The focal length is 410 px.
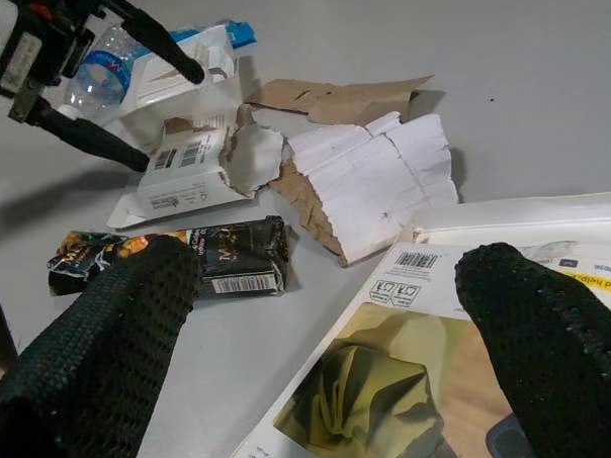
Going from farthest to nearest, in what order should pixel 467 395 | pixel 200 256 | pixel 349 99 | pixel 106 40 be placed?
pixel 106 40 → pixel 349 99 → pixel 200 256 → pixel 467 395

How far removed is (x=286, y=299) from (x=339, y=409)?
0.08m

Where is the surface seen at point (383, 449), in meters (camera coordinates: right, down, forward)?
(0.022, 0.062, 0.118)

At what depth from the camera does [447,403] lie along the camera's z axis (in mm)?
119

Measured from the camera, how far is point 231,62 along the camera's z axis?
359mm

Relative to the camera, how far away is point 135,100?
335 millimetres

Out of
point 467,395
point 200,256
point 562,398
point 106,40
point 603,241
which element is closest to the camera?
point 562,398

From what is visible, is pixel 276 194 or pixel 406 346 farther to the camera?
pixel 276 194

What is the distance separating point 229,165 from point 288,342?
0.420ft

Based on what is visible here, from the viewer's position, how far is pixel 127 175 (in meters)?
0.30

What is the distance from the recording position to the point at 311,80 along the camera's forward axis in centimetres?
35.4

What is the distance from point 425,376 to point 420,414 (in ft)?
0.04

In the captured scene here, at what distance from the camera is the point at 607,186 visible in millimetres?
198

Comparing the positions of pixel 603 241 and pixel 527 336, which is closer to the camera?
pixel 527 336

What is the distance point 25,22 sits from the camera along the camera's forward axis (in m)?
0.22

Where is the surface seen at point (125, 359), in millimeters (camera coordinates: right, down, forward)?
(-30, 22, 68)

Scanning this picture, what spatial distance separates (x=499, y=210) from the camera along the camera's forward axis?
0.600 ft

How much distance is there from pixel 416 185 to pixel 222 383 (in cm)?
13.7

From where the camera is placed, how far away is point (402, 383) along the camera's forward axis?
0.423 ft

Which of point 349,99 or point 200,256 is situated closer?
point 200,256

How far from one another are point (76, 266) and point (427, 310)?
6.94 inches

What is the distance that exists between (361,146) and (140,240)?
0.428 ft

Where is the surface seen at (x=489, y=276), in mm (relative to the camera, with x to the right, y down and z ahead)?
(38, 10, 86)
